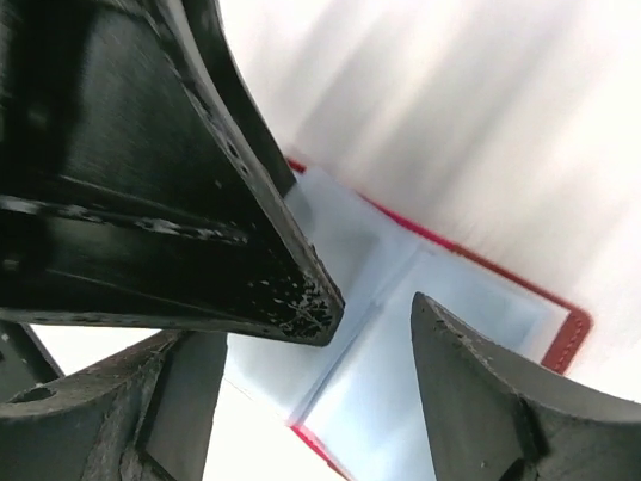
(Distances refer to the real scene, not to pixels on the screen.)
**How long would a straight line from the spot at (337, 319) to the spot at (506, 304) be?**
7.9 cm

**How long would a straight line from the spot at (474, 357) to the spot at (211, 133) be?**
7.0 cm

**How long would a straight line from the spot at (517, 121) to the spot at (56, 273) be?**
17.2 cm

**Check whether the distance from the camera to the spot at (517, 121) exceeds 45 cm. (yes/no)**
no

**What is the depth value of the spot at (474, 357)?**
9.4 cm

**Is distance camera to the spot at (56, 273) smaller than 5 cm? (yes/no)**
no

